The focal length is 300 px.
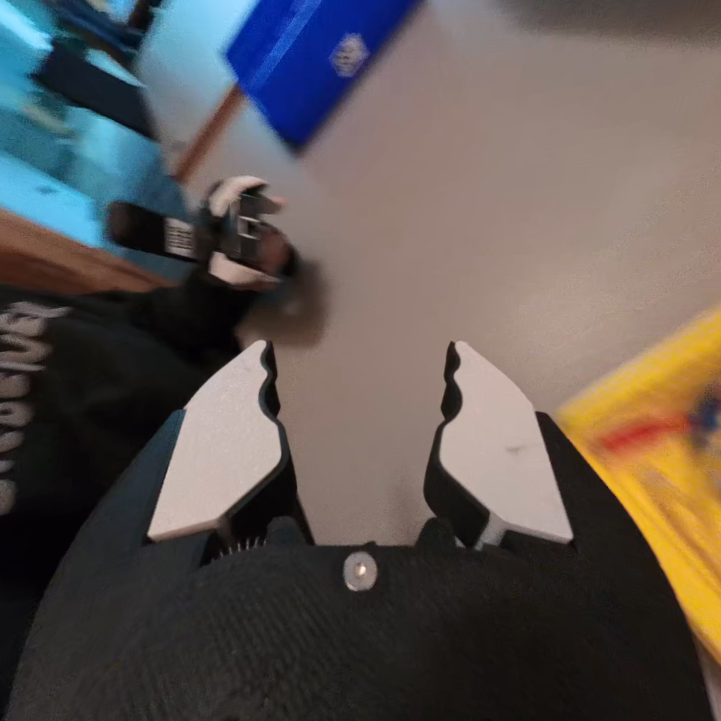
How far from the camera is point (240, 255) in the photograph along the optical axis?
29.2 centimetres

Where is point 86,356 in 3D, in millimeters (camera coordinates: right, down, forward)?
(-320, -5, 353)

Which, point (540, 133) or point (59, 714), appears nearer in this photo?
point (59, 714)

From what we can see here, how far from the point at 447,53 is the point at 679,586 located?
1.789ft

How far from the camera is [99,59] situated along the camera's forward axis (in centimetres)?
322.8

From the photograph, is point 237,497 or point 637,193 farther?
point 637,193

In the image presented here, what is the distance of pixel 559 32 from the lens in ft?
0.99

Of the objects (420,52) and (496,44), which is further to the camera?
(420,52)

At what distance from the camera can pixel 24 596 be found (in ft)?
0.79

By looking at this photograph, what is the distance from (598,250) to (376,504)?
11.22 inches

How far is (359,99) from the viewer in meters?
0.45

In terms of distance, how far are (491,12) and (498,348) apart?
16.00 inches

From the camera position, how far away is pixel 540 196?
273 mm

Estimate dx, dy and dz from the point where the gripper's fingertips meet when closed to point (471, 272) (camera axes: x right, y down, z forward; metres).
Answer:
(0.106, -0.077, 0.146)

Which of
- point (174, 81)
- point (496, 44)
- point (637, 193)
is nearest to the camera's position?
point (637, 193)

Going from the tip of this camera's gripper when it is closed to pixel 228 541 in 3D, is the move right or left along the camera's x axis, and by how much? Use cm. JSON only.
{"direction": "left", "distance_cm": 2.8}

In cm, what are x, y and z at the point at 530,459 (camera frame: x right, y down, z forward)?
(4.1, 2.4, 7.3)

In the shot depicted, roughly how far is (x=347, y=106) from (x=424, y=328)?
39.6 cm

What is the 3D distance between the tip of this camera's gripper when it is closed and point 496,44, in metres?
0.42

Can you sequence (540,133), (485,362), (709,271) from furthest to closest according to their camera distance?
(540,133)
(709,271)
(485,362)

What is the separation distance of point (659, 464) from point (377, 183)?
39.0 cm

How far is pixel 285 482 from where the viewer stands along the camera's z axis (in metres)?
0.07

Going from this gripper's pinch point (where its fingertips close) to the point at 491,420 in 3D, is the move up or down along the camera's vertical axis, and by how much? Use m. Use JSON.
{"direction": "down", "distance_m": 0.025}

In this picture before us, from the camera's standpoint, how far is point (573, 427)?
0.20 meters

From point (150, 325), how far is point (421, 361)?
16.20 inches

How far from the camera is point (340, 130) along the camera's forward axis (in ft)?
1.49

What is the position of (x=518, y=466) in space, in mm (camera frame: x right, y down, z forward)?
(37, 25, 72)
